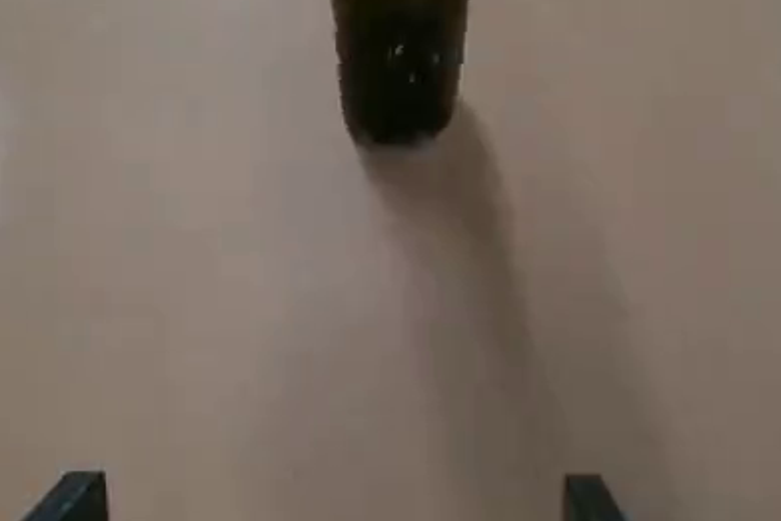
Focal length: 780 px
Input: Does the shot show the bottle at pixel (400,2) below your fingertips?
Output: No.
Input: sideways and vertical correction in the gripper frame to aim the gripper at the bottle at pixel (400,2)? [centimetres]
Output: Right by 1.4 cm and up by 14.7 cm.
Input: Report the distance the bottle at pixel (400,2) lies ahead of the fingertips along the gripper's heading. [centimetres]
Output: 31.5 cm.
